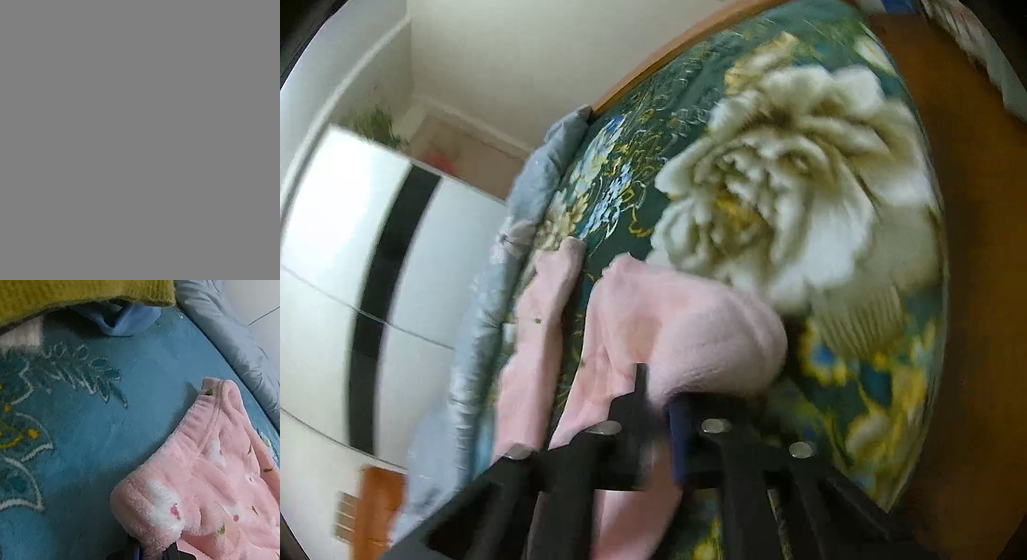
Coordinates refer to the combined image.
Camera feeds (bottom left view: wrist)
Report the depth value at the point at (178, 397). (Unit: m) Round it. 0.29 metres
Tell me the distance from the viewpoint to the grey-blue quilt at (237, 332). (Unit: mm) 610 millimetres
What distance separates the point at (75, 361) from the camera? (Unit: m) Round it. 0.19 metres
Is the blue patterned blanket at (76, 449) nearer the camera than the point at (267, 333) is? Yes
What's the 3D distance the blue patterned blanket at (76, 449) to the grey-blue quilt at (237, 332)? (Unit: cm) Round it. 63 centimetres
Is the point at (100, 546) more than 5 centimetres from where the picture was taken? Yes
